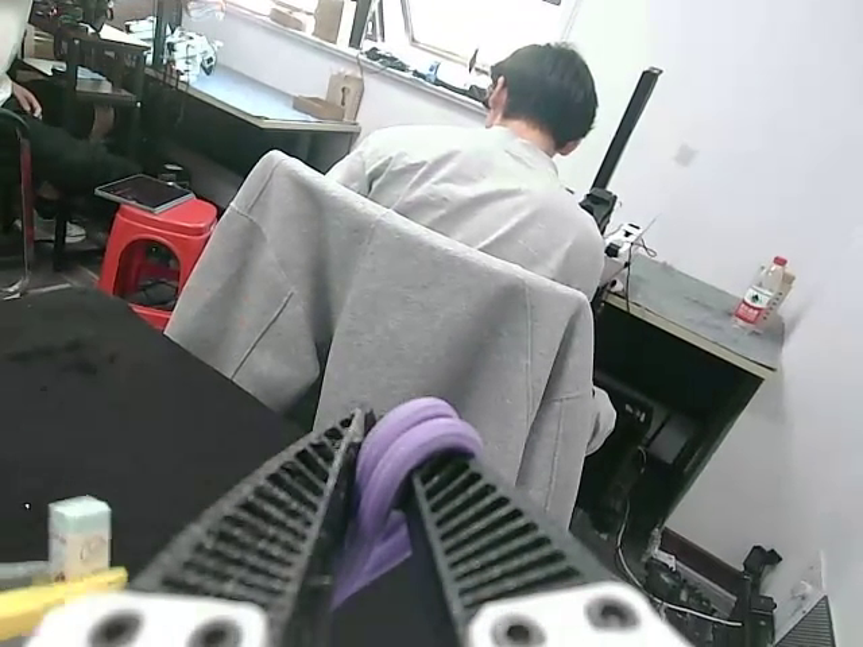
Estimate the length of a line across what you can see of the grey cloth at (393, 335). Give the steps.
Real span: about 59.0 cm
Edges: (206, 248), (592, 428)
Span in pixels = sqrt((592 - 206)^2 + (428 - 248)^2) = 426 px
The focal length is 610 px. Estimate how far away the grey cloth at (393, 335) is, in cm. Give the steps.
Depth = focal length * real span / span in pixels = 610 * 59.0 / 426 = 84.5 cm
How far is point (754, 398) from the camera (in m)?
1.83
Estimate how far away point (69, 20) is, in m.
1.99
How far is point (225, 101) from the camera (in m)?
2.31
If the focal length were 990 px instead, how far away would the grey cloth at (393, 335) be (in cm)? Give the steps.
Depth = focal length * real span / span in pixels = 990 * 59.0 / 426 = 137.1 cm
